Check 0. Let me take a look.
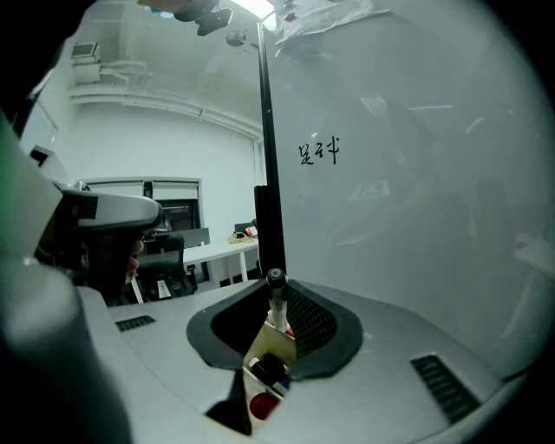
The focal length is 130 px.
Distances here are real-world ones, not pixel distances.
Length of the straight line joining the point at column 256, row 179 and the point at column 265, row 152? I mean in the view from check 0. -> roughly 2.607 metres
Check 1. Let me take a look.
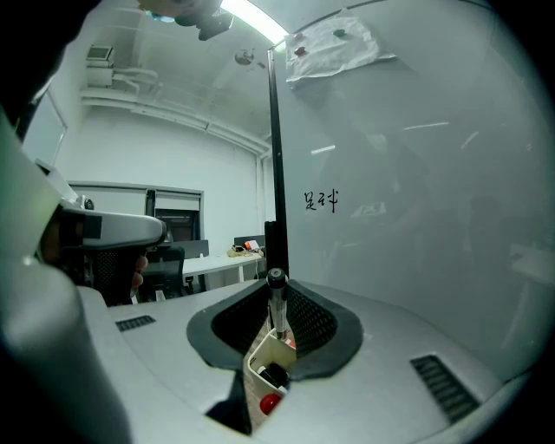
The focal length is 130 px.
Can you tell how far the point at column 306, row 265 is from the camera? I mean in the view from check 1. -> roughly 0.184 metres
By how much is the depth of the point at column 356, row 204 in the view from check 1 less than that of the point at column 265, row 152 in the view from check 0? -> 0.038 metres
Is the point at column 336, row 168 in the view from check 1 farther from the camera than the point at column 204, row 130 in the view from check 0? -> no
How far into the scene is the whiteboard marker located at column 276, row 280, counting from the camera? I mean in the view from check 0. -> roughly 0.096 metres
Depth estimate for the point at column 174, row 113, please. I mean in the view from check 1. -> roughly 1.375 metres
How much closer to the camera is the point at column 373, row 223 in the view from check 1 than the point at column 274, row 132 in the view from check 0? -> 0.037 metres
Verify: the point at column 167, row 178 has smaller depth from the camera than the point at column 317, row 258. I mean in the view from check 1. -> no
